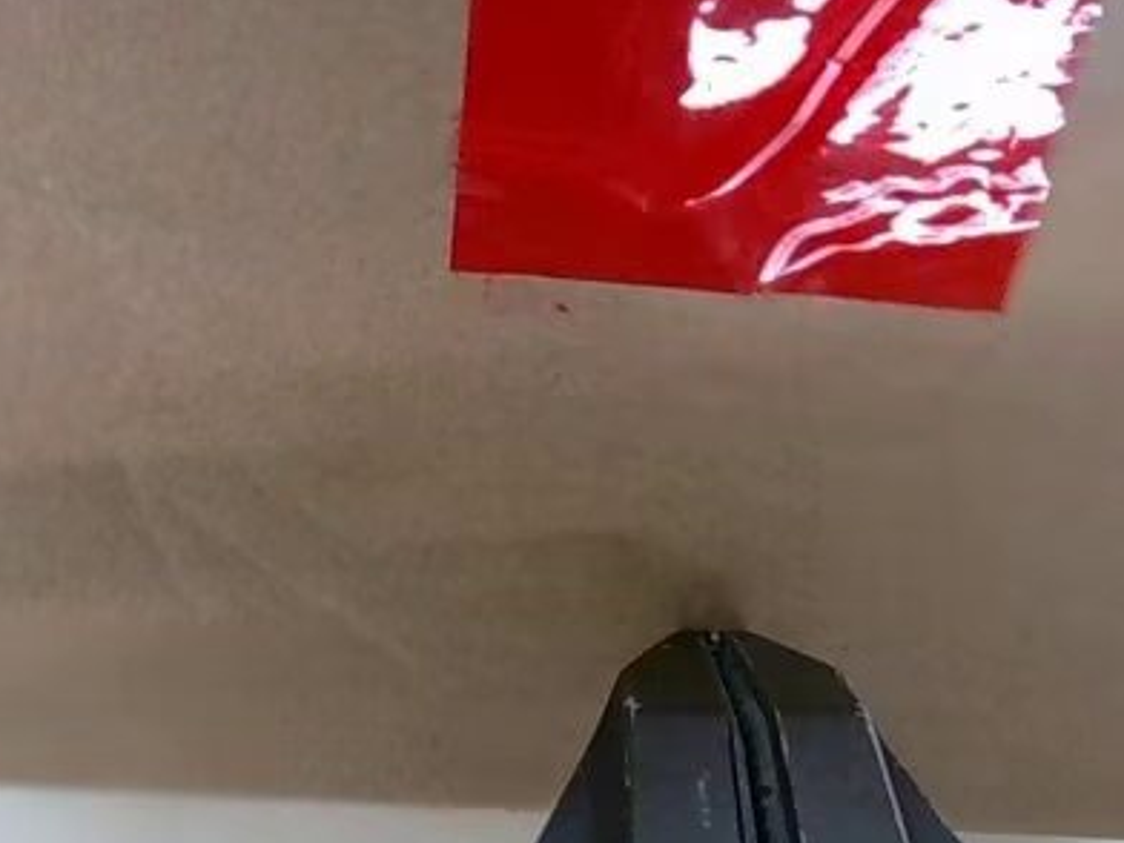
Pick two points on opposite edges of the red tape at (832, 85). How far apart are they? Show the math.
Actual size ≈ 4.3 cm
Endpoints: (465, 58), (1063, 103)
Apparent size = sqrt((1063 - 465)^2 + (103 - 58)^2) = 600 px
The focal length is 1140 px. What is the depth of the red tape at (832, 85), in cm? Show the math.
Distance from the camera = focal length * actual size / apparent size = 1140 * 4.3 / 600 = 8.2 cm
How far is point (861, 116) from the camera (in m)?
0.080
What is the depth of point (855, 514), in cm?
9.3
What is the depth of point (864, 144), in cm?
8.0
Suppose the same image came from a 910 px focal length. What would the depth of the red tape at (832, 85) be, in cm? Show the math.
Distance from the camera = focal length * actual size / apparent size = 910 * 4.3 / 600 = 6.5 cm
